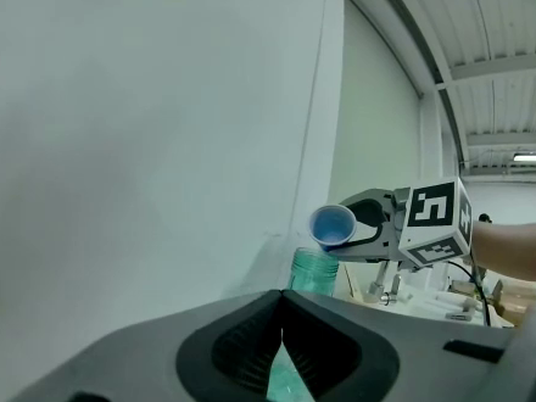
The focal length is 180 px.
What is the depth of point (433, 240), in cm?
14.9
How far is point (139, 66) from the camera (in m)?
0.190
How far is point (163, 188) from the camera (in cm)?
22.8
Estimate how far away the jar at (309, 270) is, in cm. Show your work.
Real size ≈ 6.0 cm
Edge pixels: (291, 267), (335, 276)
Apparent size = √((335 − 291)² + (276 − 267)²) = 45 px
Distance = focal length × real size / apparent size = 180 × 6.0 / 45 = 24.0 cm
